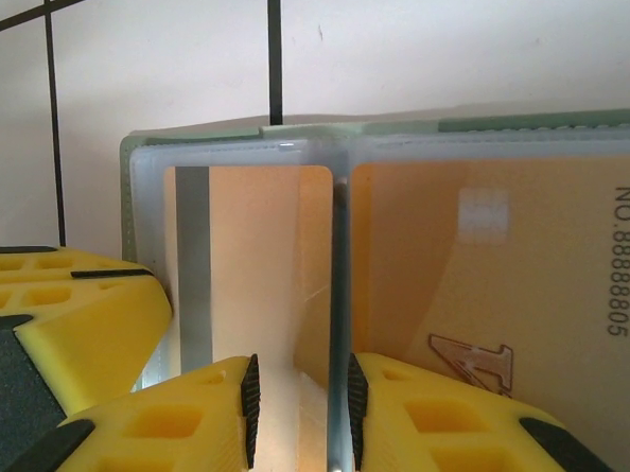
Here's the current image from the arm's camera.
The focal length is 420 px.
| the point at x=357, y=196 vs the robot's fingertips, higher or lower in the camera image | Higher. |
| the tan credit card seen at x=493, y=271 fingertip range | 1.8 inches. |
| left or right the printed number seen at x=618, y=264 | Right. |
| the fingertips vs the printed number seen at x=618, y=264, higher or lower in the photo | Lower. |
